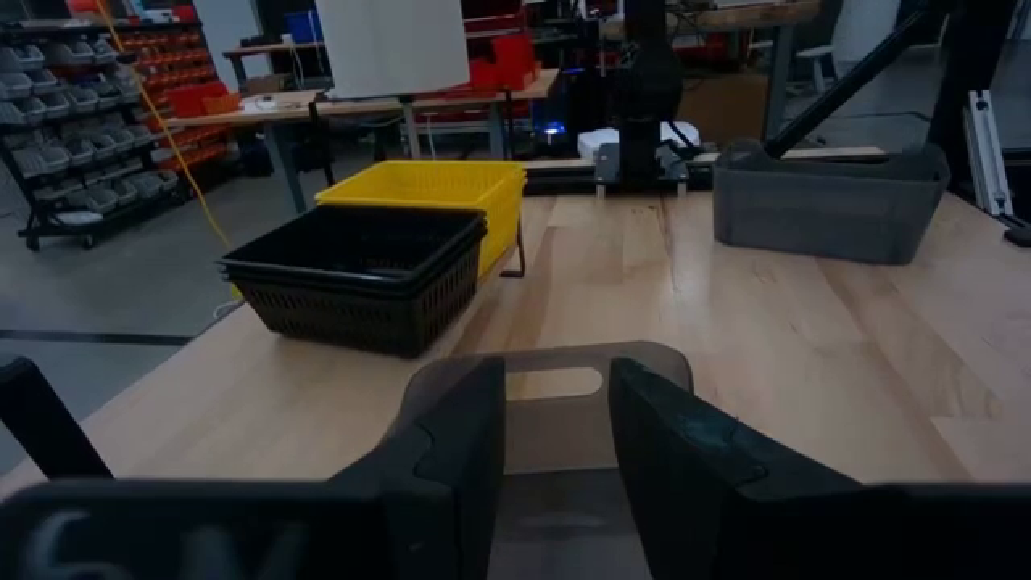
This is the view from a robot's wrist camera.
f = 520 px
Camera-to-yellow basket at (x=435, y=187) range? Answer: 50.8 cm.
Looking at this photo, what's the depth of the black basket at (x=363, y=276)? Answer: 30.9 cm.
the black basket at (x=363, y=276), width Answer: 17.6 cm.
